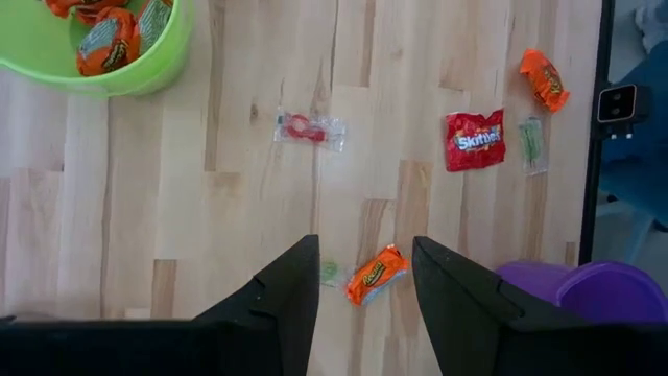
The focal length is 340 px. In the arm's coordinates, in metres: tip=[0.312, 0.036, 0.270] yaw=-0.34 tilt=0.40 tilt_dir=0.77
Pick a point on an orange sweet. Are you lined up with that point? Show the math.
Orange sweet: pixel (375, 273)
Going straight down, the gripper lands at: (301, 209)
Offset right in the image ≈ 0.083 m
Offset up in the image ≈ -0.073 m
Image right, in the arm's axes = (cos(yaw), sin(yaw)) = (cos(-0.34), sin(-0.34)) = (0.943, -0.333)
Image up, in the arm's axes = (-sin(yaw), cos(yaw)) = (0.333, 0.943)
Move = offset right × image right + offset up × image up = 0.083 × (0.943, -0.333) + (-0.073) × (0.333, 0.943) = (0.054, -0.096) m
Target = tip + move = (0.312, 0.036) + (0.054, -0.096) = (0.366, -0.060) m
Length of the move = √(0.054² + (-0.096)²) = 0.110 m
Lined up (within 0.02 m)? 0.110 ≥ 0.02, so no
